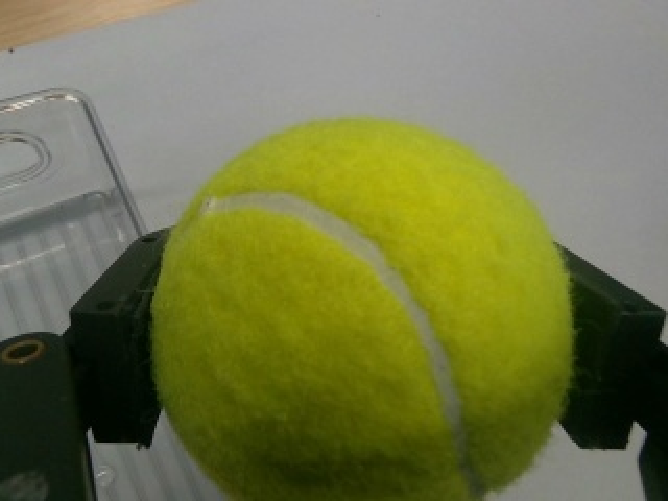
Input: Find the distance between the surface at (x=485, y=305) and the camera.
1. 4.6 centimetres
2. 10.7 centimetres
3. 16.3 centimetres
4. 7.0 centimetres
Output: 1
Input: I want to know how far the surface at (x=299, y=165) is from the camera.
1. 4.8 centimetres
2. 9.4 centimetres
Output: 1
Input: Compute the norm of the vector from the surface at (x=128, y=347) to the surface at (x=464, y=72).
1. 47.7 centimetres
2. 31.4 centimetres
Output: 2
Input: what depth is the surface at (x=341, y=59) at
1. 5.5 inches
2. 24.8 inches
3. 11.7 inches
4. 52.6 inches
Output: 3
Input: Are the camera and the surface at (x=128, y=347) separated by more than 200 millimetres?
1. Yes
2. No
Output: 2
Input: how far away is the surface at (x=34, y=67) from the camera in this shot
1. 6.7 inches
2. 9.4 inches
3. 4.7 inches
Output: 2
